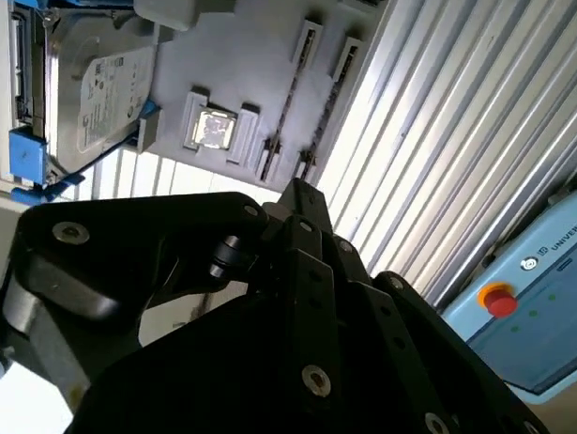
For the red button at (500, 300) and the surface at (479, 45), which is farther from the camera?
Answer:
The red button at (500, 300).
What's the range from the camera to the surface at (519, 318)?
Answer:
Around 423 mm.
What's the range from the camera to the surface at (301, 186)?
Answer:
Around 154 mm.
How far off is the surface at (153, 265) from whoever took this picture?
Answer:
Around 80 mm.
For this image, determine the depth of the surface at (311, 100).
Answer:
Around 332 mm.
distance from the surface at (479, 45) to the surface at (414, 49)?
Answer:
Around 55 mm.
Next, the distance between the surface at (311, 100) and the red button at (500, 300).
Answer:
Around 277 mm.
What distance separates the surface at (414, 49) from the camera?
Answer:
Around 316 mm.
